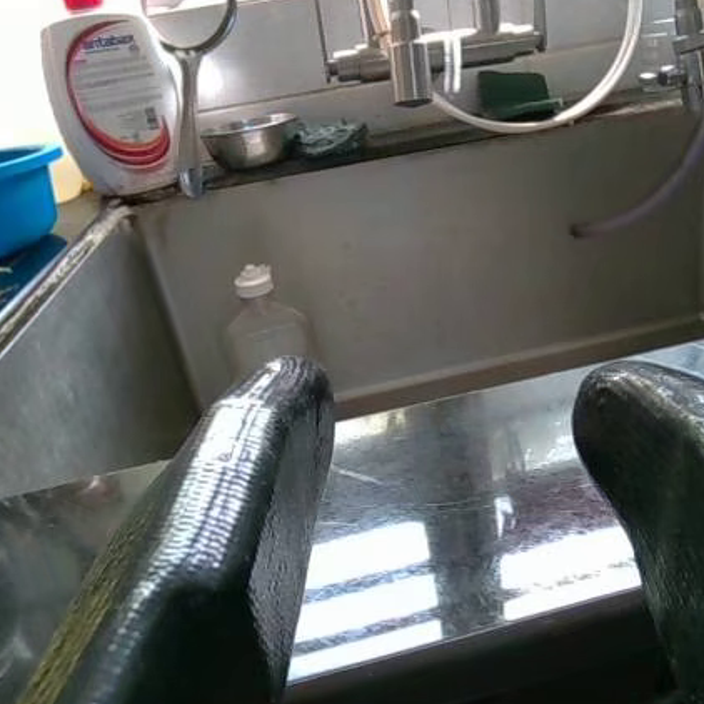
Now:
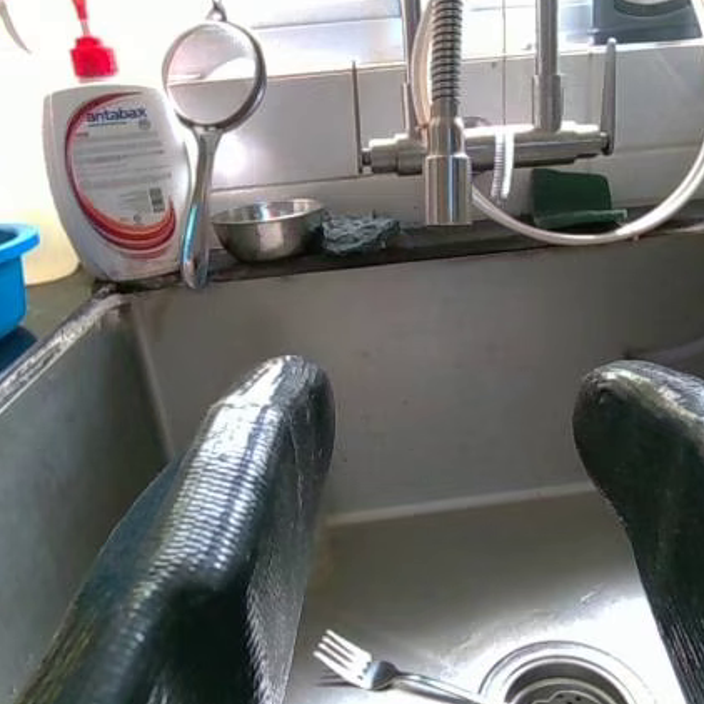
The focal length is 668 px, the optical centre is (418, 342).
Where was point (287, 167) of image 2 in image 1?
[263, 85]
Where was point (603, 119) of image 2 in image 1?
[535, 19]
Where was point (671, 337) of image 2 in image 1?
[609, 211]
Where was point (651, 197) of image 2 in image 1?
[582, 89]
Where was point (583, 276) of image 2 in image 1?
[529, 161]
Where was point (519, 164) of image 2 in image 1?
[467, 64]
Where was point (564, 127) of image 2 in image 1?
[503, 29]
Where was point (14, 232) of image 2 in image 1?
[34, 149]
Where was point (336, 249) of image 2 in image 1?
[313, 151]
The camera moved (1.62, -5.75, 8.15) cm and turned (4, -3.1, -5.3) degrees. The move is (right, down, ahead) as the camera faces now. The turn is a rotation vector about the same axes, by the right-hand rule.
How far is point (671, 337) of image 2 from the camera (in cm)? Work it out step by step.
In image 1: (609, 211)
Lens distortion: small
With the camera's turn undone = (609, 211) rotated by (-4, 3.1, 5.3) degrees = (656, 277)
Parallax in y = 277 - 337 = -60 px
Pixels from centre = 277 - 342 = -65 px
Depth = (focal length * move down - pixels from centre * move ahead) / parallax = (668 * (-5.75) - (-65) * 8.15) / (-60) = (-3841 - (-529.75)) / (-60) = -3311.25 / (-60) = 55.2 cm
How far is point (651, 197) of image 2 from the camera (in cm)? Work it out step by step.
In image 1: (582, 89)
Lens distortion: small
With the camera's turn undone = (582, 89) rotated by (-4, 3.1, 5.3) degrees = (637, 155)
Parallax in y = 155 - 197 = -42 px
Pixels from centre = 155 - 342 = -187 px
Depth = (focal length * move down - pixels from centre * move ahead) / parallax = (668 * (-5.75) - (-187) * 8.15) / (-42) = (-3841 - (-1524.05)) / (-42) = -2316.95 / (-42) = 55.2 cm
